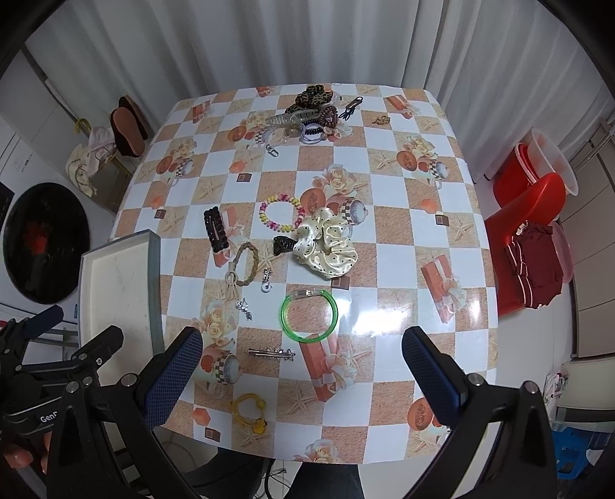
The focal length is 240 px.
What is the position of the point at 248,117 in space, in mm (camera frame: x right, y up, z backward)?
(-122, 329, -458)

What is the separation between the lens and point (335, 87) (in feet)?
1.571

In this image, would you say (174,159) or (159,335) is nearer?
(159,335)

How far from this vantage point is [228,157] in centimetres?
42.0

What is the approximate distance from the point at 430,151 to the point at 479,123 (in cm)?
62.2

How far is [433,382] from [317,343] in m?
0.239

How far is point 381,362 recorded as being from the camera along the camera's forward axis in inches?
11.30

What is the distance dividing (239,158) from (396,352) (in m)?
0.429

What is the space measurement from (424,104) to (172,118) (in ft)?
2.169

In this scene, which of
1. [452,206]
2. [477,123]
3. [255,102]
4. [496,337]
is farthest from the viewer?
[477,123]

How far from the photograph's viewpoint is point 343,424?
263 mm

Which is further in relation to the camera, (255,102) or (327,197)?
(255,102)

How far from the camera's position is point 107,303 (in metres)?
0.335

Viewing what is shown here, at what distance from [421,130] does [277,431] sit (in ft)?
2.014

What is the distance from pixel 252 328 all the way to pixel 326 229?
0.170 metres

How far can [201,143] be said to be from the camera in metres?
0.443

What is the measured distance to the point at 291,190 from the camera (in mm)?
381

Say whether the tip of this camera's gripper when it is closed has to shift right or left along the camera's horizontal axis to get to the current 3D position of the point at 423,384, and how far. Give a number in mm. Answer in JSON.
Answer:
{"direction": "right", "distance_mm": 52}

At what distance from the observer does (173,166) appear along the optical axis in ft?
1.402

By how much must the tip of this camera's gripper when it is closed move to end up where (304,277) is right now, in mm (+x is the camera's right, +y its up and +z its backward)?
(3, 14, -205)

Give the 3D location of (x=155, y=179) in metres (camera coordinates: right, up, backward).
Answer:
(-0.316, 0.178, -0.420)

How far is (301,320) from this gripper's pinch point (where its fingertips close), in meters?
0.191

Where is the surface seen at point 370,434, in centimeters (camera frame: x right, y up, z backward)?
(9.6, -23.9, -25.3)

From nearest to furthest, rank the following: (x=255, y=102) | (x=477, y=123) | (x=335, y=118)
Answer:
(x=335, y=118), (x=255, y=102), (x=477, y=123)

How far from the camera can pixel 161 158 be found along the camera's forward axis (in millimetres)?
440

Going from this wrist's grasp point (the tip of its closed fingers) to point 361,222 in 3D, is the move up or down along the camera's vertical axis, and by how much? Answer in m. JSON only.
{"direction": "up", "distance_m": 0.097}

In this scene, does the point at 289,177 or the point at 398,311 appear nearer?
the point at 398,311
